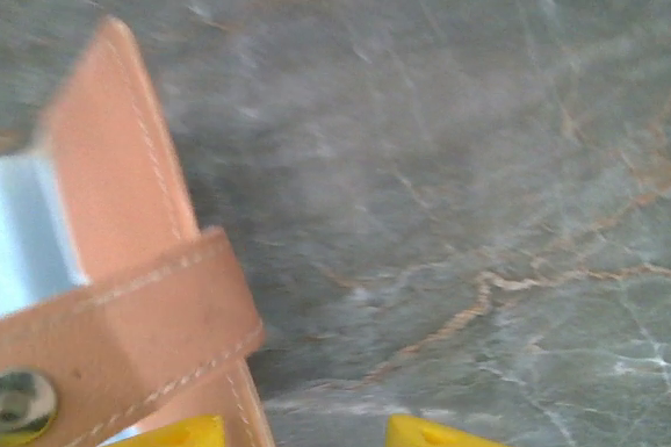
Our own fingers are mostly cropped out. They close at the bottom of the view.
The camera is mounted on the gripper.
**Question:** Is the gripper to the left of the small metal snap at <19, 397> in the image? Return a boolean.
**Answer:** false

